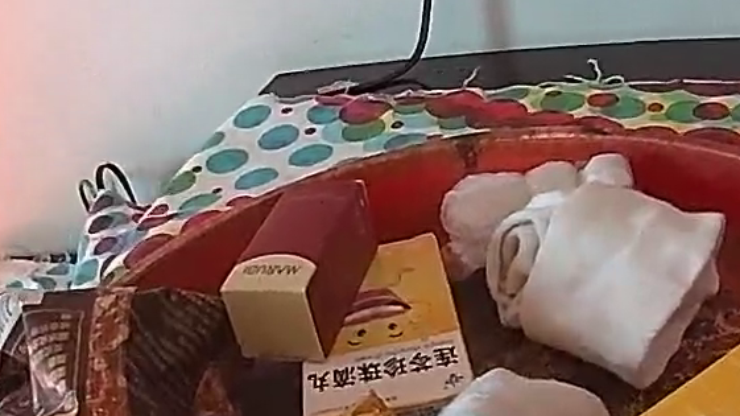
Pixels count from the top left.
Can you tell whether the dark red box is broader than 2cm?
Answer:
Yes.
